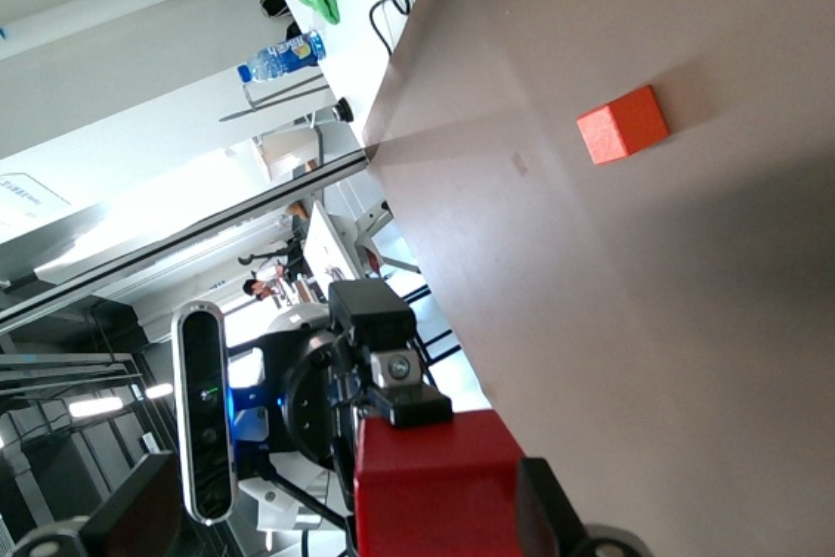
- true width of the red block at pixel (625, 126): 4.7 cm
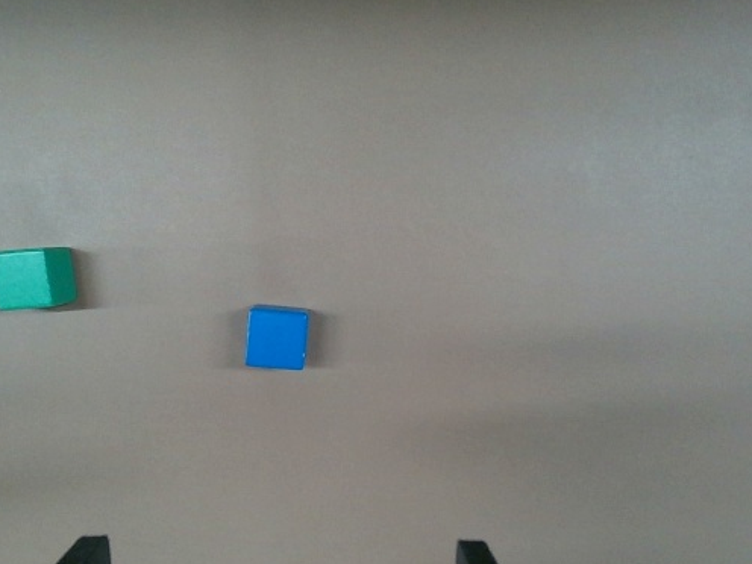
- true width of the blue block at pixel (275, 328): 5.0 cm
